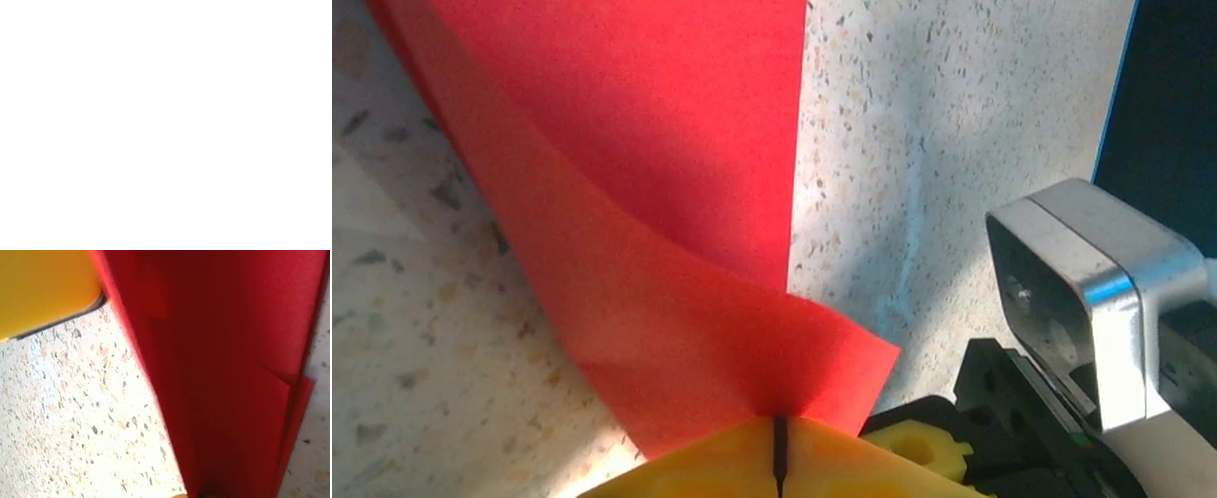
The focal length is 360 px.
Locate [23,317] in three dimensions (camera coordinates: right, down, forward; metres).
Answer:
(-0.022, -0.009, 0.058)

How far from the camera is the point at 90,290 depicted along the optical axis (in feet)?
0.204

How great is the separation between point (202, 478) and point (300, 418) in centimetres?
3.2

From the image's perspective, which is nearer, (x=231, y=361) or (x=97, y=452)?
(x=231, y=361)

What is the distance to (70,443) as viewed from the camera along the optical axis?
16.1cm

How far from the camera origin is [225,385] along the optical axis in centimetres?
7.8

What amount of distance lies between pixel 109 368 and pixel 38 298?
63 mm

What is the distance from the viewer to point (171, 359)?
0.275 feet

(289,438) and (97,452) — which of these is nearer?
(289,438)

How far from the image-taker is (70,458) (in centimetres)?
16.4

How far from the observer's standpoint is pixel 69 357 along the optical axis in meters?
0.143

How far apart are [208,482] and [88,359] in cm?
6.6

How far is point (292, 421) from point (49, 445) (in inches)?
5.66

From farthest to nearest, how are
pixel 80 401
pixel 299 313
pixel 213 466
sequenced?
pixel 80 401 → pixel 213 466 → pixel 299 313

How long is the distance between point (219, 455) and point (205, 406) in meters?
0.012

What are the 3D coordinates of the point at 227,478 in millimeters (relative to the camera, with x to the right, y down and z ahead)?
(15, 25, 83)

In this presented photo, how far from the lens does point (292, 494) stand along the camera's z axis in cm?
7.1

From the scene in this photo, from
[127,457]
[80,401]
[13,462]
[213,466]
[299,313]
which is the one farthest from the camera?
[13,462]

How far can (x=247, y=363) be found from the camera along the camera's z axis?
0.237ft

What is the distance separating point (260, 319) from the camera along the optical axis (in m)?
0.067

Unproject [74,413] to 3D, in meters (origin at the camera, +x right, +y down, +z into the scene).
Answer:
(-0.037, 0.016, 0.151)

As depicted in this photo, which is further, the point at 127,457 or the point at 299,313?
the point at 127,457

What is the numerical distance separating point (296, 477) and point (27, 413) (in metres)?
0.166
